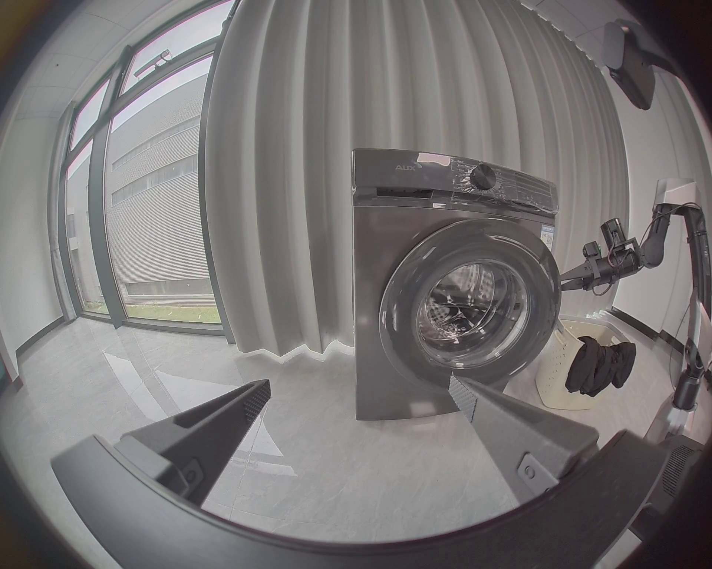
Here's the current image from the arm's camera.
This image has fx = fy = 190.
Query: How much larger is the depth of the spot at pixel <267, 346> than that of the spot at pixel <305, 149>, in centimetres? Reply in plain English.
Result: By about 32.2 cm.
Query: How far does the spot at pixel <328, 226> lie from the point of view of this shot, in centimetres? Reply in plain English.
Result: About 83.4 cm from the camera.
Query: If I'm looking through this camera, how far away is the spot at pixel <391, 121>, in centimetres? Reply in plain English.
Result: Estimated at 67.0 cm.
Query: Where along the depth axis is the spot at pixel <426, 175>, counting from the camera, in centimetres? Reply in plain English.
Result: I'd estimate 36.0 cm.
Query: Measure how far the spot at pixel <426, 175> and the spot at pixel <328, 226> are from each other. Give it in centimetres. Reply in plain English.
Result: Looks like 54.4 cm.
